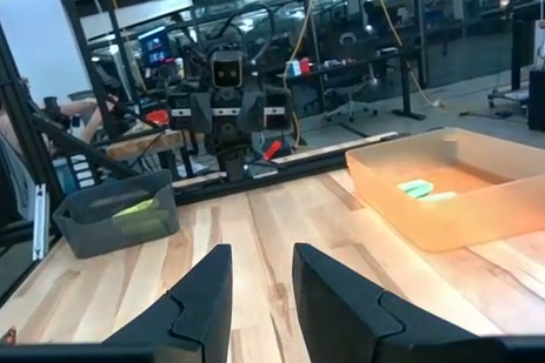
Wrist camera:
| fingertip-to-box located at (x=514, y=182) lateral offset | right 277 millimetres |
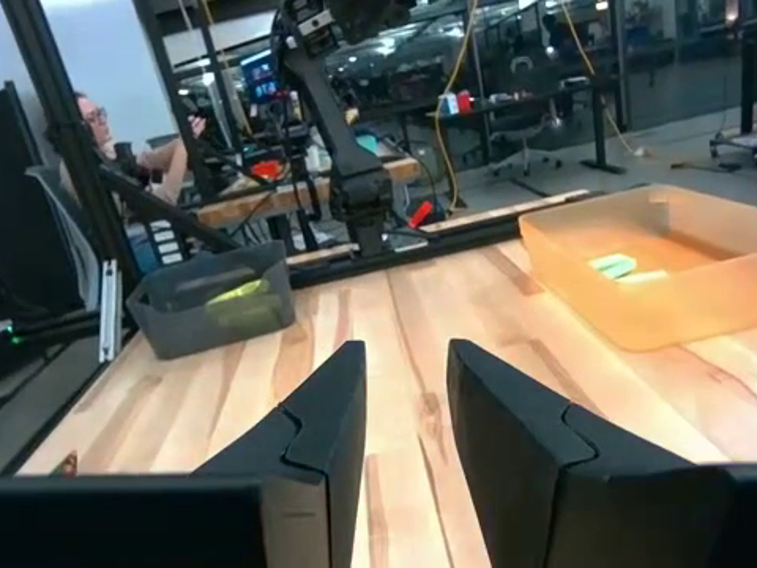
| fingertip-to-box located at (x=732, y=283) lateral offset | right 274 millimetres |
